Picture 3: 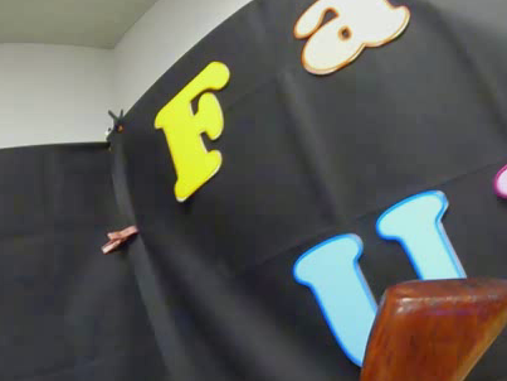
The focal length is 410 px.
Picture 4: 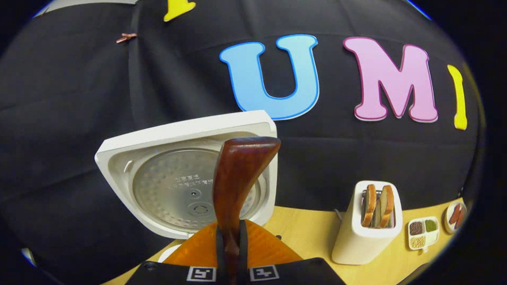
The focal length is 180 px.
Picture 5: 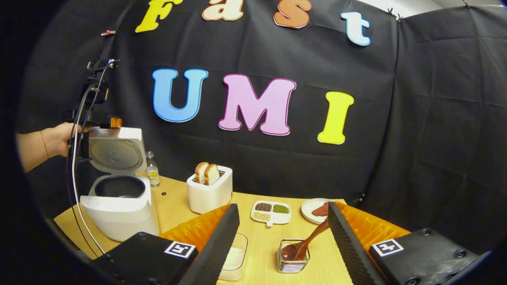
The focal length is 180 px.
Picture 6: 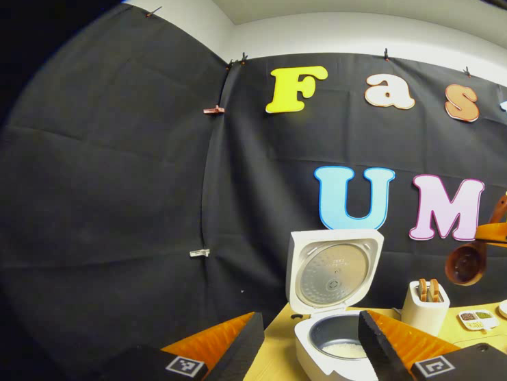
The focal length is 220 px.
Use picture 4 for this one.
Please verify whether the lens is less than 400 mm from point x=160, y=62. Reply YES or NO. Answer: NO
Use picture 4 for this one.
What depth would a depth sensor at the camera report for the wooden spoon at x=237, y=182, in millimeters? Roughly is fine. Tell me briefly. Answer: 85 mm.
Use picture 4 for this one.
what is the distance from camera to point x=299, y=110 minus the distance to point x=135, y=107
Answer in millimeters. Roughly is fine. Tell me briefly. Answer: About -103 mm.
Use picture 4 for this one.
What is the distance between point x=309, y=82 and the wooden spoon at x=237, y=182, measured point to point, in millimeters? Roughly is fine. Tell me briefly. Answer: Around 503 mm, point to point.
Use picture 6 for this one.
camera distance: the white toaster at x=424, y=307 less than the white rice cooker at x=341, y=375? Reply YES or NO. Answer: NO
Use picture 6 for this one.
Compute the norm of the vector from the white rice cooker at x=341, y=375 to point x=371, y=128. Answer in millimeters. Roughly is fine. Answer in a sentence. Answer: I'd say 927 mm.
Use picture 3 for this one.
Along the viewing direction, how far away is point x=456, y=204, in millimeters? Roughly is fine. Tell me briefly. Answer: About 594 mm.
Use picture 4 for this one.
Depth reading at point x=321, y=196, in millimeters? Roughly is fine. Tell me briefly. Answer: 601 mm or so.
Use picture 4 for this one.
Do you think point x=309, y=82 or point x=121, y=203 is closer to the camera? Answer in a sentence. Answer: Point x=309, y=82 is nearer.
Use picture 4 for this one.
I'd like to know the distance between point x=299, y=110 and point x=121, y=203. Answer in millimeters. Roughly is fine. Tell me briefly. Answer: Around 955 mm.
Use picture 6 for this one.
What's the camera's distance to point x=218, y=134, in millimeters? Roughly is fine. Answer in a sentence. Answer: The depth is 1020 mm.
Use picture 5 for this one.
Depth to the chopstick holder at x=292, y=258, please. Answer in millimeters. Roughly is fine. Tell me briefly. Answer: About 379 mm from the camera.
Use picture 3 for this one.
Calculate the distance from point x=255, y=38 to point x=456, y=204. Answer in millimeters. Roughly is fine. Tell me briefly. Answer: Around 696 mm.
